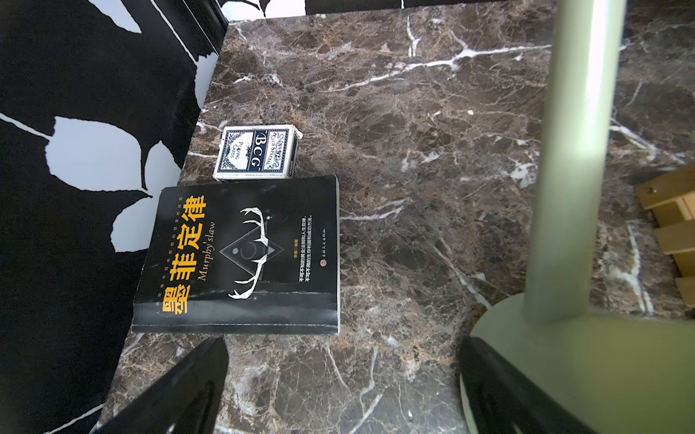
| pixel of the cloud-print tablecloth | no cloud-print tablecloth in view |
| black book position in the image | (241, 259) |
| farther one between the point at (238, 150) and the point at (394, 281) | the point at (238, 150) |
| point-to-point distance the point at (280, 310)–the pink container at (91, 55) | not in view |
